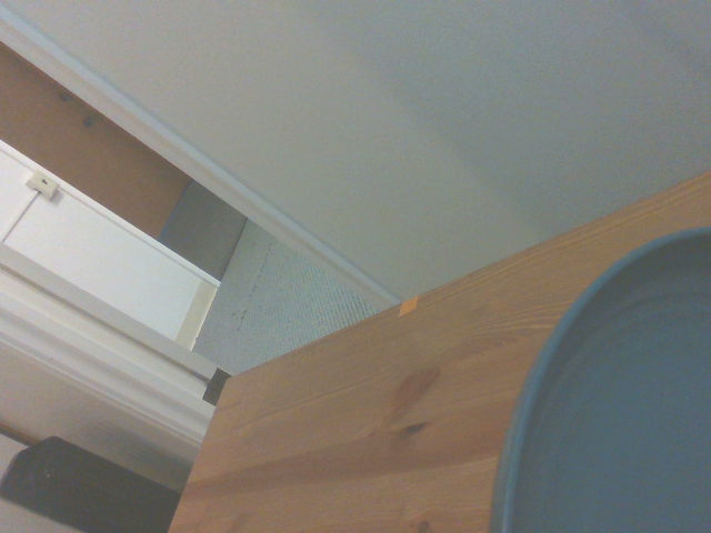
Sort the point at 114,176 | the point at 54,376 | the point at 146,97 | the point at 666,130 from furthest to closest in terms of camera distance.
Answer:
the point at 114,176 > the point at 54,376 > the point at 146,97 > the point at 666,130

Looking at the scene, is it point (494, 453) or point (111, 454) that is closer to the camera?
point (494, 453)

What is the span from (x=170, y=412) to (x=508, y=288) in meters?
1.420

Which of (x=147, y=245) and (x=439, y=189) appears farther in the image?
(x=147, y=245)

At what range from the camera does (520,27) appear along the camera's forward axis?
2.271 feet

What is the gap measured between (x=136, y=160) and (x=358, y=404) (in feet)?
13.951

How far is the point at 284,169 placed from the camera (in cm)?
92.4

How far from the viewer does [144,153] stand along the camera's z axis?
456.3cm

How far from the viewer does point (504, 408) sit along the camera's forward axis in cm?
43.8

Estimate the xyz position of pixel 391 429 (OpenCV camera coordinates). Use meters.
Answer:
(0.030, 0.119, 0.515)

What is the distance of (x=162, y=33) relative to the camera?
789 millimetres

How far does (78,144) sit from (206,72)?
375.9 centimetres

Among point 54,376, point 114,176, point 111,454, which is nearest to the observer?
point 54,376

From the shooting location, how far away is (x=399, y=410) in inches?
20.51

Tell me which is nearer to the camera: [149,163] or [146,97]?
[146,97]

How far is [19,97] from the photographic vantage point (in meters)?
4.071

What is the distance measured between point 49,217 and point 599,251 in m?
2.936

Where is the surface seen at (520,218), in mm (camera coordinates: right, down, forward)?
(227, -76, 910)

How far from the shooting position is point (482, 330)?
19.63 inches

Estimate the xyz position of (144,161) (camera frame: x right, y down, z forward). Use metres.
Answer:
(-1.389, -0.758, 4.523)

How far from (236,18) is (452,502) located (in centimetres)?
57.3

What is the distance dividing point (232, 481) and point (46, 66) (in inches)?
21.94

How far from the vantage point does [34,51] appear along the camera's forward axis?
822mm
